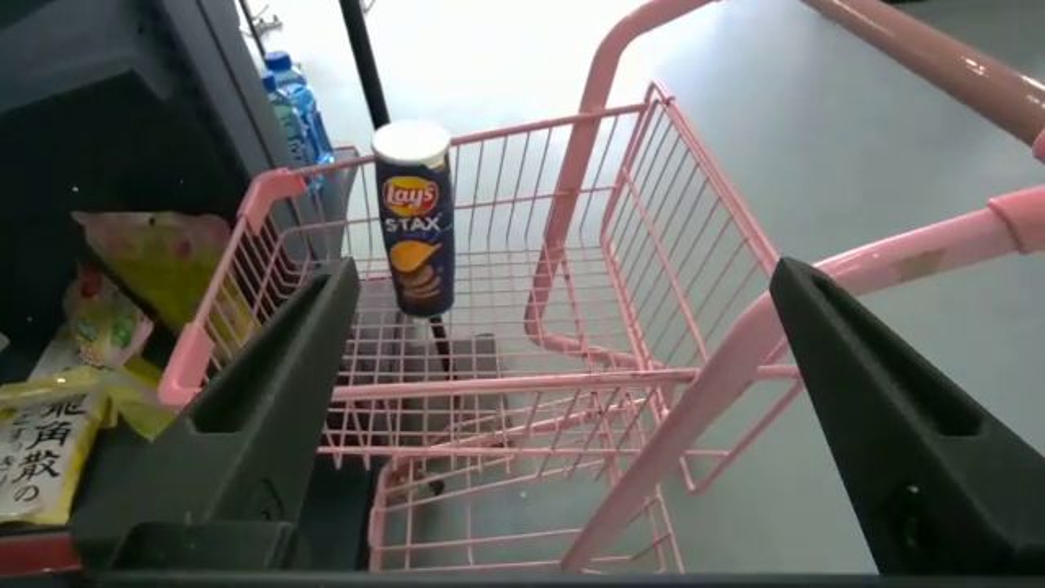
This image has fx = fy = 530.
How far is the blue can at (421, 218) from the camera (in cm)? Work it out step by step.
Physical size ≈ 6.9 cm
Endpoints: (380, 222), (453, 216)
Size in the image = √((453 - 380)² + (222 - 216)²) = 73 px
Depth = focal length × physical size / size in the image = 530 × 6.9 / 73 = 50.1 cm
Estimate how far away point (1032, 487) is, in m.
0.067
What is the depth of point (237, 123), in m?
0.557
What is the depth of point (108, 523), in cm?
6.3
